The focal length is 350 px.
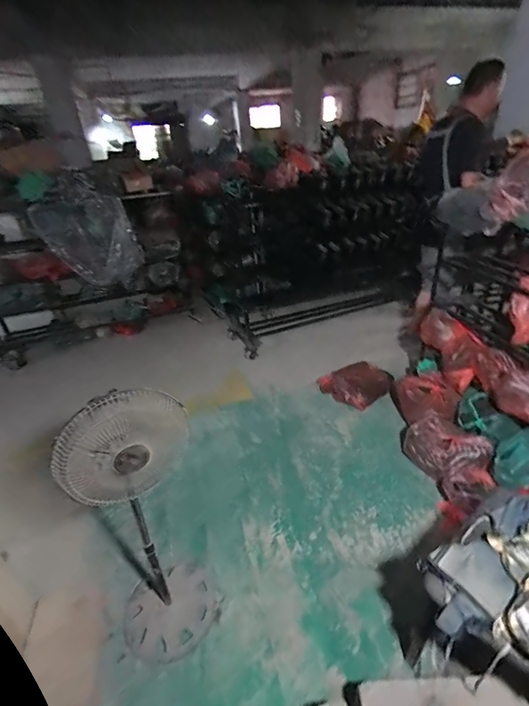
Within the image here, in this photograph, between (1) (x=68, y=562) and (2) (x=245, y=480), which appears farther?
(2) (x=245, y=480)

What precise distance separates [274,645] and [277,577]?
0.199m

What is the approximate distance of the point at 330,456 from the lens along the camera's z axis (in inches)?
70.11

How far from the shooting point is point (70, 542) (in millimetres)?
1393

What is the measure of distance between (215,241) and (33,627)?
7.990 feet

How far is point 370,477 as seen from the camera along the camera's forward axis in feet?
5.513

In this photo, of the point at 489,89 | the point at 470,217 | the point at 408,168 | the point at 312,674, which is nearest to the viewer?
the point at 312,674

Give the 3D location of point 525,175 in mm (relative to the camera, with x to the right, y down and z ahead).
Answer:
(928, -630, 1235)

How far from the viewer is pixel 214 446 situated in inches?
70.72

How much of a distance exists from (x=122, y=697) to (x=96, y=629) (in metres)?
0.220

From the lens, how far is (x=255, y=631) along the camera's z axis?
1.151 m

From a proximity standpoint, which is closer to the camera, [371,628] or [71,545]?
[371,628]

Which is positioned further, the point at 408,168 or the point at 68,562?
the point at 408,168

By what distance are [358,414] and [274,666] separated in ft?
3.993

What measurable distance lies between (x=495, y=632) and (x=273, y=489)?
0.981m

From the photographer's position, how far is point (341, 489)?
63.22 inches

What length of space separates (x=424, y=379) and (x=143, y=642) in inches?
67.64

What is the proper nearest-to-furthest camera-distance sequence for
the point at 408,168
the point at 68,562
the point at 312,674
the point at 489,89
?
1. the point at 312,674
2. the point at 68,562
3. the point at 489,89
4. the point at 408,168

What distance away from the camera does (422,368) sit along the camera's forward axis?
6.608 ft

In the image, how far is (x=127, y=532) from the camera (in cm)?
143.8

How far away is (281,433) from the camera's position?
1911 millimetres

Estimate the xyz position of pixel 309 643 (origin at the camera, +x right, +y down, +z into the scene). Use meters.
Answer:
(0.148, 0.943, 1.130)

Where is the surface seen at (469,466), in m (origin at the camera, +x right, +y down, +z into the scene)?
(0.917, 0.504, 1.552)
